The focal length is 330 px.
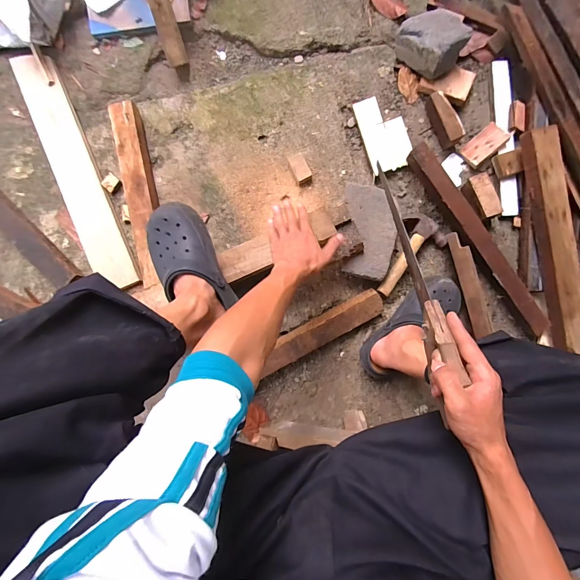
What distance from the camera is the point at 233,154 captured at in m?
0.81

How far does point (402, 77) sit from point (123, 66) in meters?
0.69

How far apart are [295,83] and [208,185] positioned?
325 millimetres

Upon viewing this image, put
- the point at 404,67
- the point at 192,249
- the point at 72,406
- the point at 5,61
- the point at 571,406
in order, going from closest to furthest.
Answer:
the point at 72,406
the point at 571,406
the point at 192,249
the point at 404,67
the point at 5,61

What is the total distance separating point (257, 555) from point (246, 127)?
2.718 ft

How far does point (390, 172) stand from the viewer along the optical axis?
2.560 ft

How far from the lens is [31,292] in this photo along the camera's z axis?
84.2 centimetres

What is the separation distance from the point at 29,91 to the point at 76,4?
242mm

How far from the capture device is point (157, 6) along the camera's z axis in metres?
0.75

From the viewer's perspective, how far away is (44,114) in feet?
2.75

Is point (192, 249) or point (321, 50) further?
point (321, 50)

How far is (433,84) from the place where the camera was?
2.457 ft

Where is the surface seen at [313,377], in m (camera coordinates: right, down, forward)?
(0.058, 0.215, 0.808)

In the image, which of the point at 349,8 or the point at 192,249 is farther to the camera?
the point at 349,8

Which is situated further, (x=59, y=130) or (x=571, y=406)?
(x=59, y=130)

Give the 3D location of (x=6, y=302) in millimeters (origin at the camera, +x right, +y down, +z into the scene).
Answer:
(-690, 31, 815)

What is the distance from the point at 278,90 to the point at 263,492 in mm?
841

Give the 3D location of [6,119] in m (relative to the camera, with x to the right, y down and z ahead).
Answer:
(-0.722, -0.436, 0.860)

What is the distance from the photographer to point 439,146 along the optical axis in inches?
30.53

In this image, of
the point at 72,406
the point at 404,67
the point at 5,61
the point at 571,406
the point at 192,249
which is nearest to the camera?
the point at 72,406

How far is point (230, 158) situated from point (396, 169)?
40.0 centimetres

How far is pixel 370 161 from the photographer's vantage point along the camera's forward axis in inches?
30.90

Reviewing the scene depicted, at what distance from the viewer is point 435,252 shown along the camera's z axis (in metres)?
0.79
